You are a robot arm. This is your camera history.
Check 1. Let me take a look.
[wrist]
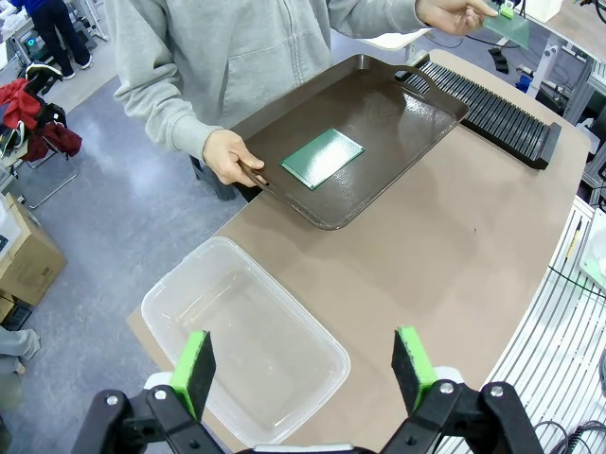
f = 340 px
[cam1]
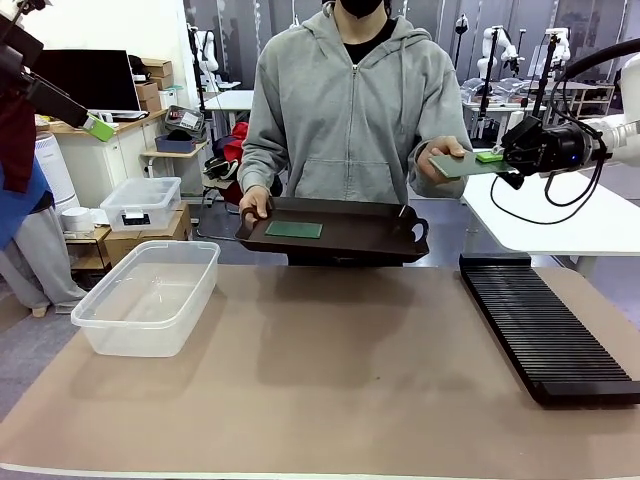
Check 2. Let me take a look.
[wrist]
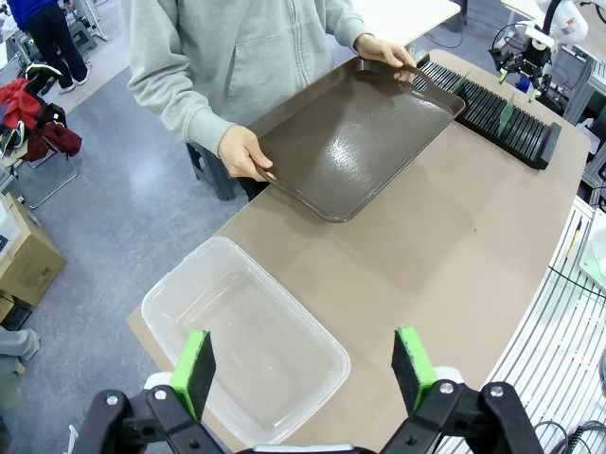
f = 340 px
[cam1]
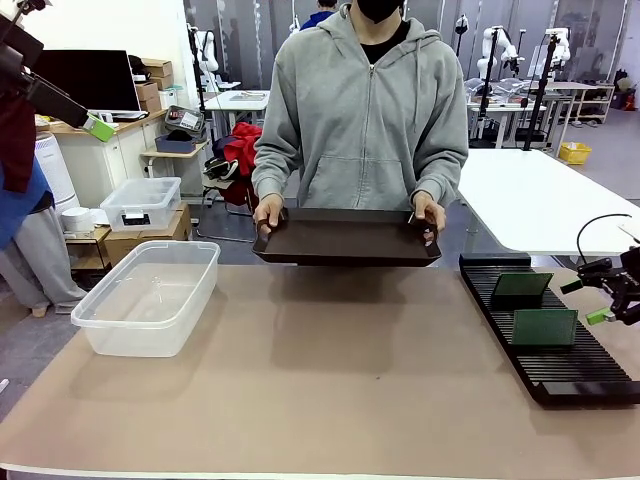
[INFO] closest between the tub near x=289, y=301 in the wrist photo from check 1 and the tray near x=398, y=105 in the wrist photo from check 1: the tub
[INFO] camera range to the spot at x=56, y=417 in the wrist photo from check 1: 127 cm
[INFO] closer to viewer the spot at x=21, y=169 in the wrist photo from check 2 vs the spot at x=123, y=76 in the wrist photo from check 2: the spot at x=21, y=169 in the wrist photo from check 2
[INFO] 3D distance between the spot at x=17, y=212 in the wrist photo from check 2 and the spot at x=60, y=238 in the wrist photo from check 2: 37 cm
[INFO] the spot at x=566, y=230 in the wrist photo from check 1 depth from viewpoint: 77 cm
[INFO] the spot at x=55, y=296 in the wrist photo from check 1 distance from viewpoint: 161 cm
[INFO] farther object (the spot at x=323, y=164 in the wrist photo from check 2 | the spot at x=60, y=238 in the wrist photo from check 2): the spot at x=60, y=238 in the wrist photo from check 2
